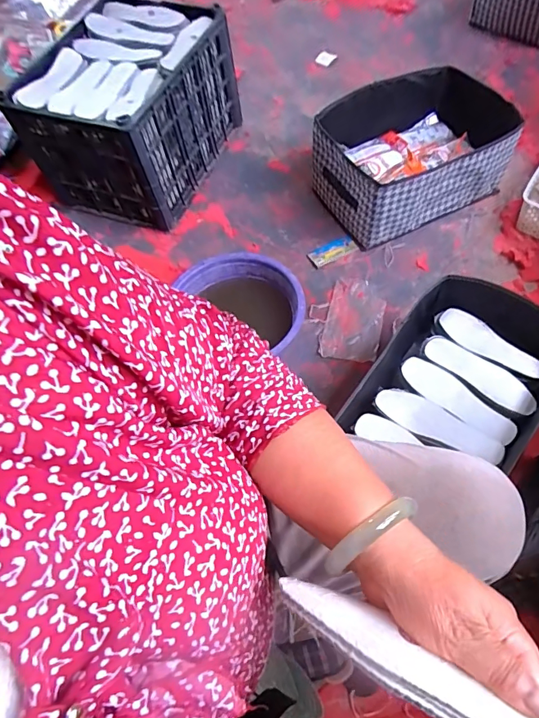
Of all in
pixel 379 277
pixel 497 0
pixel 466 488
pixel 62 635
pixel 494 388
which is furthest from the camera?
pixel 497 0

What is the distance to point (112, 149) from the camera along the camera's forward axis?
111.0cm

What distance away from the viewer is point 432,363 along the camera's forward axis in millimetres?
814

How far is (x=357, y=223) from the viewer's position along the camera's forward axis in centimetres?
110.6

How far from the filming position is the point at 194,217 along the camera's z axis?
1.293 meters

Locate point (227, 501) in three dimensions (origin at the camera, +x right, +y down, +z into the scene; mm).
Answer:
(-25, 90, 263)

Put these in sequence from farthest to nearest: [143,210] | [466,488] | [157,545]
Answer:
[143,210] > [466,488] > [157,545]

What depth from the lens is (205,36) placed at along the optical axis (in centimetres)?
123.9

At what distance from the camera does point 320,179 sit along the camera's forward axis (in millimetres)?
1207

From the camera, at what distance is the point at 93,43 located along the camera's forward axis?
4.448 feet

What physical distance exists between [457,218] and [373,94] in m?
0.377

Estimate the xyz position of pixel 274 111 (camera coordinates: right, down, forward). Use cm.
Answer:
(2.8, -78.9, 153.5)

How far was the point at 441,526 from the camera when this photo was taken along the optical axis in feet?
1.131

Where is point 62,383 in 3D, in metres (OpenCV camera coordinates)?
(-0.085, 0.012, 0.190)

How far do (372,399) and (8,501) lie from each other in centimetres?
66.5

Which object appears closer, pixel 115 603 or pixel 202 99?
pixel 115 603

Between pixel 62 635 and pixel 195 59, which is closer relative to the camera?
pixel 62 635

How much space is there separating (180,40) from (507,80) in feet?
3.377

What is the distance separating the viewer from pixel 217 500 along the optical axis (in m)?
0.255

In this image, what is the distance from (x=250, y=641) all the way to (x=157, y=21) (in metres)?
1.545

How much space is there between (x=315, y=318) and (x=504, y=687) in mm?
891

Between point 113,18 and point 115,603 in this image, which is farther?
point 113,18

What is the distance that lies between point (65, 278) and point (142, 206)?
1.111m
